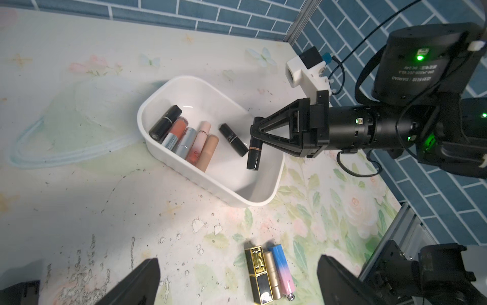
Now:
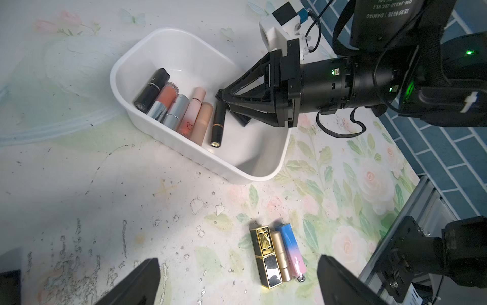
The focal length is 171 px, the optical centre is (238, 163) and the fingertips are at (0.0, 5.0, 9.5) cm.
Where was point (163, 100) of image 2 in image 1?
[175, 132]
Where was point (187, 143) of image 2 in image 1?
[195, 171]
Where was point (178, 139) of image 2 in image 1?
[187, 166]
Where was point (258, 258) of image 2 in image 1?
[252, 276]
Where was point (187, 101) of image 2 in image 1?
[195, 133]
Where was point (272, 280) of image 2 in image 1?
[263, 298]
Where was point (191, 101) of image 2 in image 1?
[199, 133]
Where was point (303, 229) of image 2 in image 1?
[293, 250]
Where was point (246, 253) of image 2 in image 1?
[241, 271]
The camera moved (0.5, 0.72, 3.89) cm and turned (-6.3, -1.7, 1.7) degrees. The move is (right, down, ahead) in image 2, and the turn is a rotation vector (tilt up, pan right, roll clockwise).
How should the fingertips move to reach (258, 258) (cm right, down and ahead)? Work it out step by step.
In image 1: (252, 276)
Lens distortion: small
Without the rotation = (252, 276) rotated by (6.3, 1.7, -1.7) degrees = (259, 251)
Disparity in y = 251 - 258 = -7 px, too small to triangulate
Estimated depth ≈ 24.9 cm
Right of the camera ≈ 3.0 cm
Down from the camera ≈ 13.0 cm
From the fingertips = (right, down, depth) - fingertips = (3.0, 13.0, 24.9) - (0.0, 5.0, 9.5) = (3.0, 8.0, 15.4) cm
Between the fingers? no
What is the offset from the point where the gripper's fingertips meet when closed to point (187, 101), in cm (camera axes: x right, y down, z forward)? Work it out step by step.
In image 1: (195, 133)
Lens distortion: small, but non-square pixels can throw off triangulation
Estimated depth ≈ 27.5 cm
Right of the camera ≈ -8.2 cm
Down from the camera ≈ -9.2 cm
From the fingertips = (right, down, depth) - fingertips = (-8.2, -9.2, 27.5) - (0.0, 5.0, 9.5) = (-8.2, -14.2, 18.0) cm
Between the fingers? no
